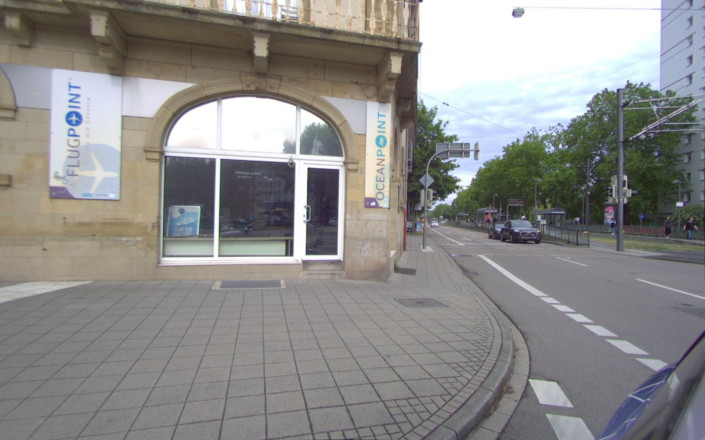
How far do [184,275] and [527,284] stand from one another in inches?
313

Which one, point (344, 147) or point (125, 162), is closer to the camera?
point (125, 162)

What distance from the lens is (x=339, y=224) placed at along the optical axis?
26.0 feet

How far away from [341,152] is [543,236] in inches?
992

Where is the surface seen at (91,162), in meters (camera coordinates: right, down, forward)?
(-4.64, -0.93, 6.60)

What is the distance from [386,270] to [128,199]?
527cm

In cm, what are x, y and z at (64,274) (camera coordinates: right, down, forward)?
(-506, 100, 650)

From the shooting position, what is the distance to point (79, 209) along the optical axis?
657cm

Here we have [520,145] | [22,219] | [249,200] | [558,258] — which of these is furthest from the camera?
[520,145]

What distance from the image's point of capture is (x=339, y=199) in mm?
7922

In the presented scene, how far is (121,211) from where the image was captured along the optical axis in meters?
6.72

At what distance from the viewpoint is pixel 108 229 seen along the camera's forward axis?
6670 millimetres

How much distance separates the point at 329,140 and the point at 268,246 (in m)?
2.56

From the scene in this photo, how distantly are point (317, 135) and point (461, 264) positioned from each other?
7.75m

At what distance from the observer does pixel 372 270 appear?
25.8 feet

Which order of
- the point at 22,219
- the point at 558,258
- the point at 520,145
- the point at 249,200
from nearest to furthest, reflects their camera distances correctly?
1. the point at 22,219
2. the point at 249,200
3. the point at 558,258
4. the point at 520,145

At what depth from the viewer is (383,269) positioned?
792 cm

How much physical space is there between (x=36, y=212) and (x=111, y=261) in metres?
1.45

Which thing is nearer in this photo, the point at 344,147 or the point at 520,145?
the point at 344,147

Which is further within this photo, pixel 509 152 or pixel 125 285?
pixel 509 152

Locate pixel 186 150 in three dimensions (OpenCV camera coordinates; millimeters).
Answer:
(-3192, -1241, 7213)

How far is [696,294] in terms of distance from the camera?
7.73 m

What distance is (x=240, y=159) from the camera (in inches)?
292
